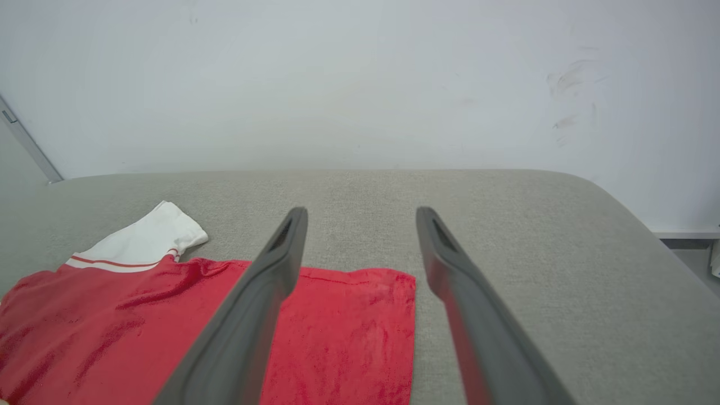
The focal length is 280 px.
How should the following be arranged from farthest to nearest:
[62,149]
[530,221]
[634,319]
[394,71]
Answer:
[62,149]
[394,71]
[530,221]
[634,319]

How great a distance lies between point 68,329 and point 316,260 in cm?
25.4

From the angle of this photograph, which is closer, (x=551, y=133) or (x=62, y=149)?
(x=551, y=133)

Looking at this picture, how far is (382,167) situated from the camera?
0.68m

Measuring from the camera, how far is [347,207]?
1.269 ft

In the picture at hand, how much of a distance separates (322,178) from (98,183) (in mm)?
459

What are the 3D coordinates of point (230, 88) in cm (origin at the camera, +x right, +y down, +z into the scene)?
(-28.4, -24.7, 60.6)

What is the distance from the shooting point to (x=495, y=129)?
0.59 m

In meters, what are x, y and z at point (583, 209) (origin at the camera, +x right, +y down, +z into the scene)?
(0.306, 0.014, 0.370)

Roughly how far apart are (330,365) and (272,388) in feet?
0.15

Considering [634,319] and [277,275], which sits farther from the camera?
[634,319]

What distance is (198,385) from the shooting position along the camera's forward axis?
0.168 feet

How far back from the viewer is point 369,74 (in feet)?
1.83

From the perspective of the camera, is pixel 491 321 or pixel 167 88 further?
pixel 167 88

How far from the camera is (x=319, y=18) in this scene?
1.675ft

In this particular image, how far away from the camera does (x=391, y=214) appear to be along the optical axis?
369 mm

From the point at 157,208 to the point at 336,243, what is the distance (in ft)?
0.96

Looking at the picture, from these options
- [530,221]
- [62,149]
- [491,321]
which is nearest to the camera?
[491,321]

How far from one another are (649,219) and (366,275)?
828 mm

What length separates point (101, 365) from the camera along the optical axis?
228 millimetres

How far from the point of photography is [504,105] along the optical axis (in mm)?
563

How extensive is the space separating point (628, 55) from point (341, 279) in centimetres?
65.2

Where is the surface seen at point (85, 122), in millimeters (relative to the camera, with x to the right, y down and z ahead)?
(-732, -206, 704)
